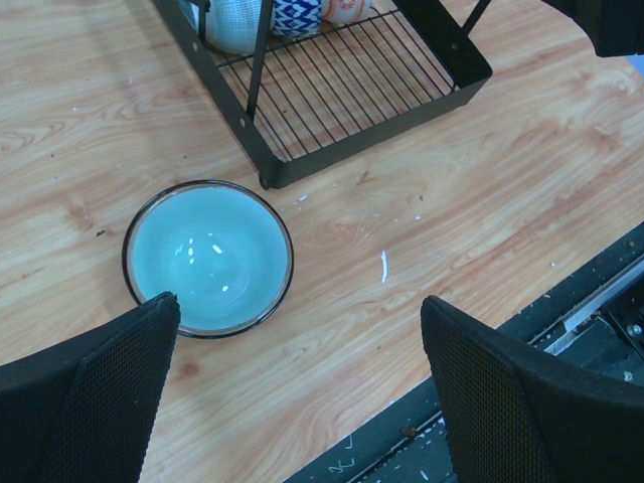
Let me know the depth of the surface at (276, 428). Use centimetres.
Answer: 35.7 centimetres
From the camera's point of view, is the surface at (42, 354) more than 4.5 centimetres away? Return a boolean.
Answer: true
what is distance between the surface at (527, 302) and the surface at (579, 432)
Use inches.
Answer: 17.3 inches
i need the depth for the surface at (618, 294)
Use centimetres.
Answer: 49.4 centimetres
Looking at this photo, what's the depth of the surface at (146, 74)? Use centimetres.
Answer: 45.3 centimetres
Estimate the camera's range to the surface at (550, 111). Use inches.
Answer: 23.2 inches
